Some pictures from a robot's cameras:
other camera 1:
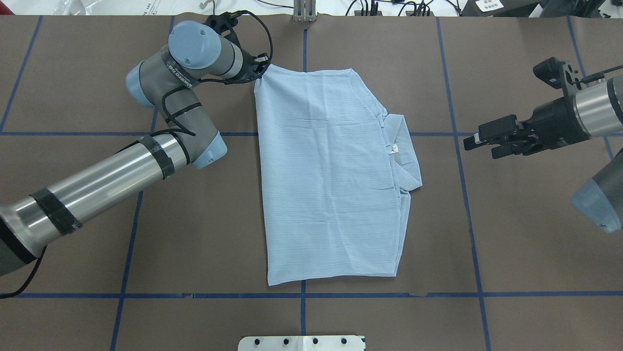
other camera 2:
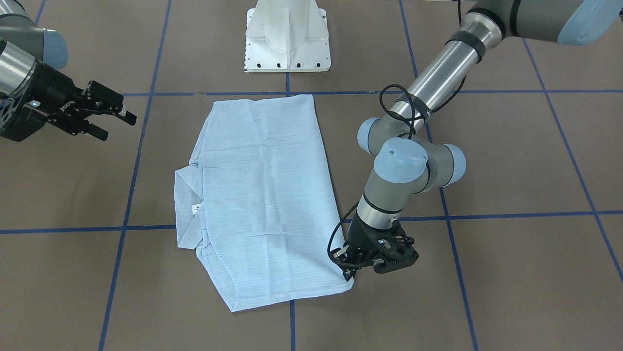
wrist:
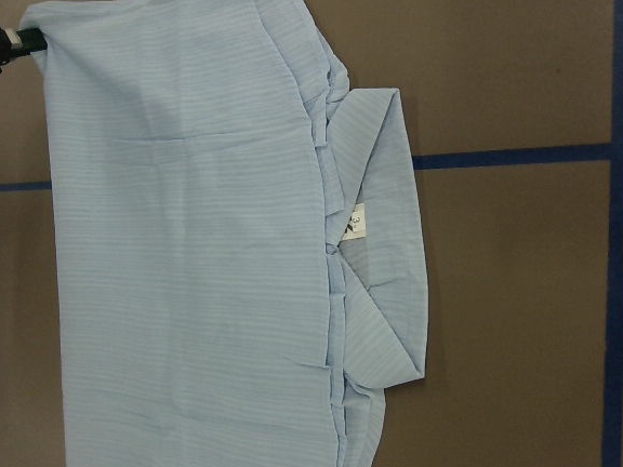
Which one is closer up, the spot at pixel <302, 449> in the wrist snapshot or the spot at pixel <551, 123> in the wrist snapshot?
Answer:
For the spot at pixel <302, 449> in the wrist snapshot versus the spot at pixel <551, 123> in the wrist snapshot, closer to the camera is the spot at pixel <551, 123> in the wrist snapshot.
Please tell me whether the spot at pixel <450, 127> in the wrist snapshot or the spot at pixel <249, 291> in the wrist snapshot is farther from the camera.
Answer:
Between the spot at pixel <450, 127> in the wrist snapshot and the spot at pixel <249, 291> in the wrist snapshot, the object deeper in the scene is the spot at pixel <249, 291> in the wrist snapshot.
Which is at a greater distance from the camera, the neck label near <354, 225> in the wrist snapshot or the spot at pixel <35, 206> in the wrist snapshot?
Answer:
Of the neck label near <354, 225> in the wrist snapshot and the spot at pixel <35, 206> in the wrist snapshot, the camera is farther from the spot at pixel <35, 206> in the wrist snapshot.
